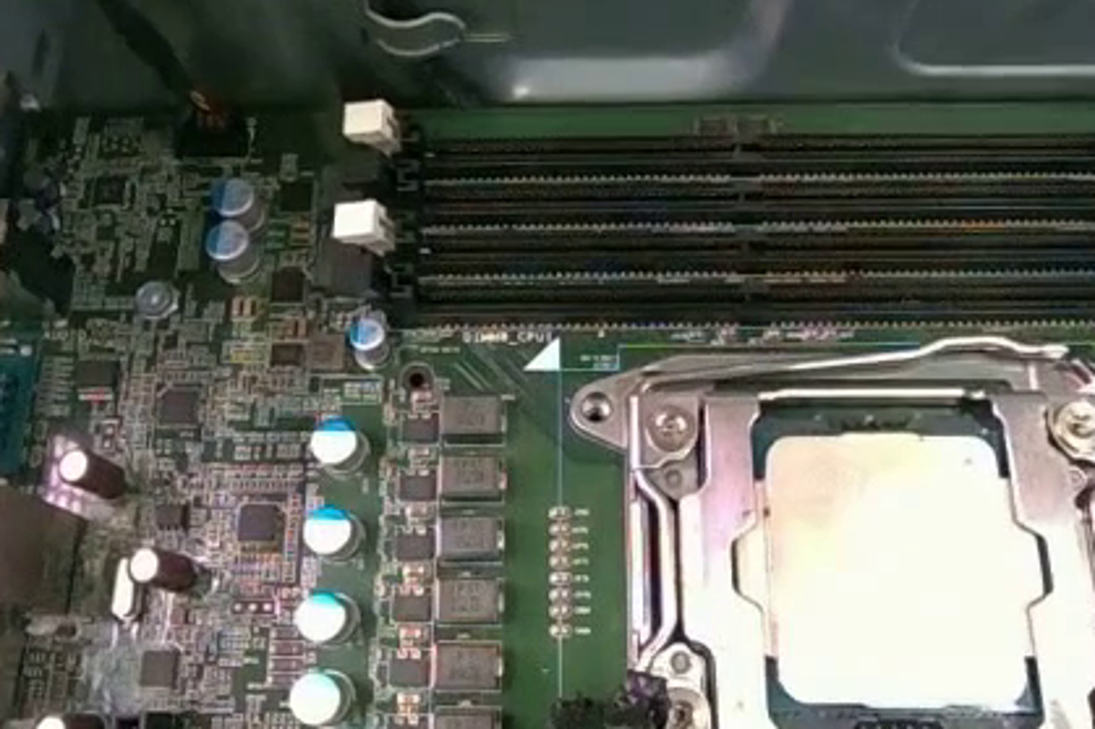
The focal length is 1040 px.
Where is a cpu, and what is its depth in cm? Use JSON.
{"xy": [897, 570], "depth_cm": 16.7}
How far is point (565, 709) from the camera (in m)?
0.15
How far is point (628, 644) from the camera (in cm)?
16.9
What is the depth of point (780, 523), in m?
0.17
